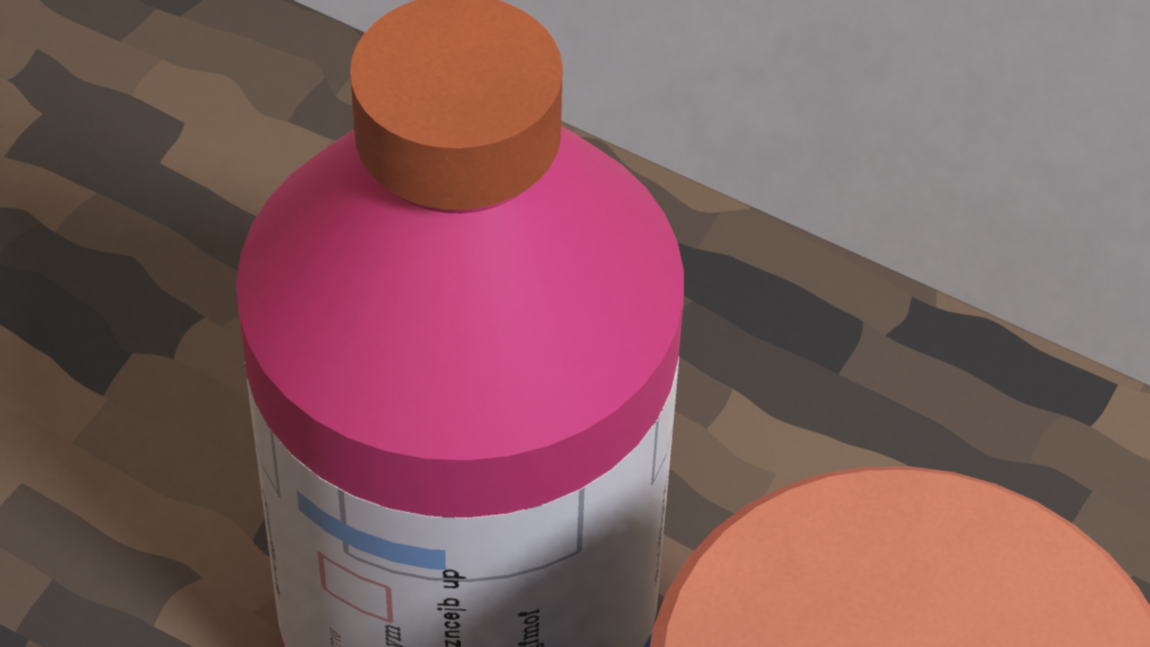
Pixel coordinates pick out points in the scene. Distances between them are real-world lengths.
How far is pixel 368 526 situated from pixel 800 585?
79mm

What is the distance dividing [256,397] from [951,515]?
0.367 ft

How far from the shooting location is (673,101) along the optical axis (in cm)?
179.7

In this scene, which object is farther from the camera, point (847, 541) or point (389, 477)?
point (389, 477)

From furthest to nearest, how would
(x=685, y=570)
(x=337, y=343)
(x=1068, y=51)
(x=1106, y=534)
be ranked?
(x=1068, y=51), (x=1106, y=534), (x=337, y=343), (x=685, y=570)

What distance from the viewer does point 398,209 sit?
37.0 centimetres

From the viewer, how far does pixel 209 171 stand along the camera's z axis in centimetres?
55.3

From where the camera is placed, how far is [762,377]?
52.2 cm

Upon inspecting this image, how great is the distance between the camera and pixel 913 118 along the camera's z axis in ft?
5.879

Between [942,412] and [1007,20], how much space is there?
1377mm

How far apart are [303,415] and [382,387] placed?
1.5 cm

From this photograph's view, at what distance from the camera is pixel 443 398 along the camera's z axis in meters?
0.376

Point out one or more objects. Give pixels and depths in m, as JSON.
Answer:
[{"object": "bottle", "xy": [462, 356], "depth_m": 0.374}]

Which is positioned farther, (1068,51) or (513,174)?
(1068,51)

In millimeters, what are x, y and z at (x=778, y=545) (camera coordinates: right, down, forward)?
(28, 31, 353)

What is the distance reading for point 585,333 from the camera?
38.0 centimetres

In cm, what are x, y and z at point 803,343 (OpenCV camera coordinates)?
(4.7, 0.4, 52.8)

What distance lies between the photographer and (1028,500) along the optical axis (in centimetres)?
36.0
